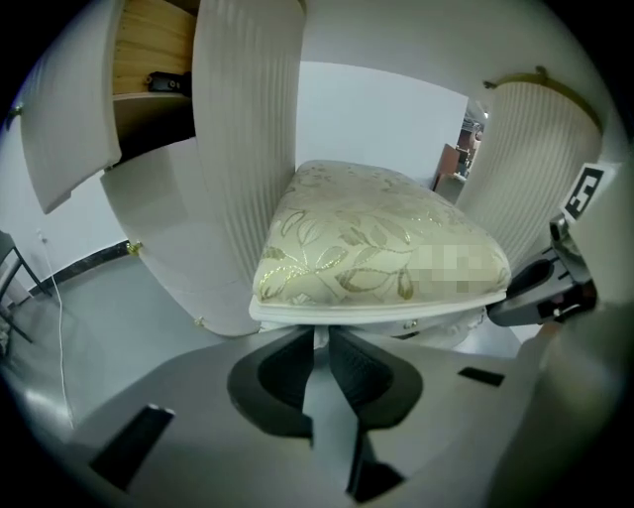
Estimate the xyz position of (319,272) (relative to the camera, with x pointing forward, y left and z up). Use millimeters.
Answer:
(99, -1, -13)

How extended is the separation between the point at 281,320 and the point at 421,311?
0.342 ft

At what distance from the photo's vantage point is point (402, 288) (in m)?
0.099

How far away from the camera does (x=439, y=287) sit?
0.101 m

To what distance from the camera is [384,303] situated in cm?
9.8

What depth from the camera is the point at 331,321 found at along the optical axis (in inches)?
3.76

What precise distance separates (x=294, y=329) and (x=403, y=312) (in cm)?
7.9

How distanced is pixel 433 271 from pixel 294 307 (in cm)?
11.1

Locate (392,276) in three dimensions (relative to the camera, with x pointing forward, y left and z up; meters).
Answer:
(0.100, -0.053, -0.017)

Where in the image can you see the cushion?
(367, 249)

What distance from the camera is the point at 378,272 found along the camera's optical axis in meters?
0.100

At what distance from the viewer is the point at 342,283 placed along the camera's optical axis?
9.8cm

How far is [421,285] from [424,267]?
0.014 meters

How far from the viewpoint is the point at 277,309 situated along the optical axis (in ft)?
0.317

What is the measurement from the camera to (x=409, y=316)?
0.316 ft
